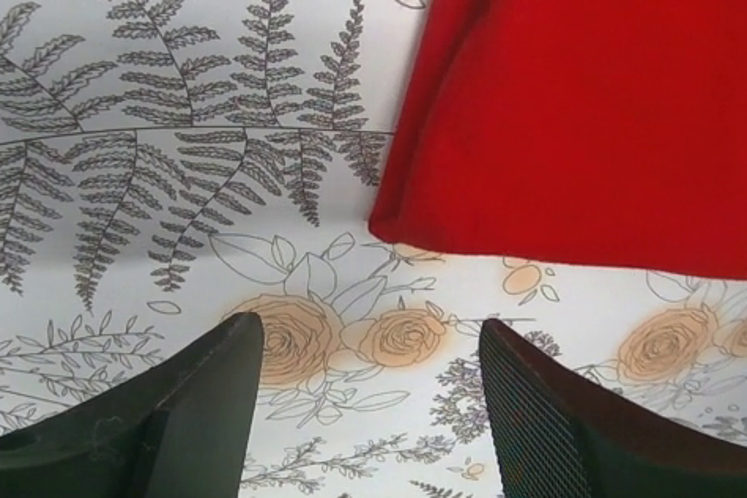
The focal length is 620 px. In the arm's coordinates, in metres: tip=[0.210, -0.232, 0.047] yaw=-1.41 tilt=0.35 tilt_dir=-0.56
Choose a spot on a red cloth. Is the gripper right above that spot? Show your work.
Red cloth: pixel (646, 89)
Going straight down, the gripper lands at: (338, 253)
Offset right in the picture ≈ 0.080 m
Offset up in the picture ≈ 0.045 m
Picture right, in the arm's axes = (cos(yaw), sin(yaw)) = (cos(-1.41), sin(-1.41)) = (0.160, -0.987)
Picture up, in the arm's axes = (-sin(yaw), cos(yaw)) = (0.987, 0.160)
Move = offset right · picture right + offset up · picture up = 0.080 · (0.160, -0.987) + 0.045 · (0.987, 0.160) = (0.057, -0.072) m
Target = tip + move = (0.210, -0.232) + (0.057, -0.072) = (0.267, -0.304) m
Distance to move = √(0.057² + (-0.072)²) = 0.092 m
Lined up (within 0.02 m)? 0.092 ≥ 0.02, so no
